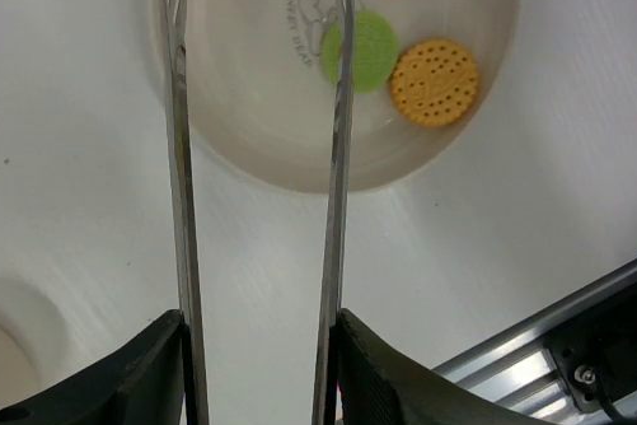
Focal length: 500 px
the orange swirl cookie located at (x=435, y=78) aperture needed (m): 0.047
the pale translucent round plate depth (m): 0.293
